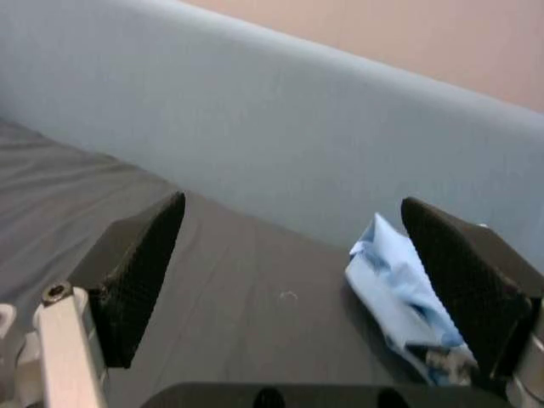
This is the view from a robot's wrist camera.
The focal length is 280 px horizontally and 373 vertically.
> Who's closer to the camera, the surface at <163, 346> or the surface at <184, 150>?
The surface at <163, 346>.
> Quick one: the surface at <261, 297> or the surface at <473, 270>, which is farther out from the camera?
The surface at <261, 297>.
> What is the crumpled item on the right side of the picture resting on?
The crumpled item is resting on the dark grey sheet.
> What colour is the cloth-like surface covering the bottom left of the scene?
Dark grey
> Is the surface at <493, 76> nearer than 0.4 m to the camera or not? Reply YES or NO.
NO.
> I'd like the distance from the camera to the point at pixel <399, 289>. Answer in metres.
0.426 m.
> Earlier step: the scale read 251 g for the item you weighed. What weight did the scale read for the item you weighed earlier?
The scale read 251 g.
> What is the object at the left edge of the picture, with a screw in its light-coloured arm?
One of your gripper's fingers
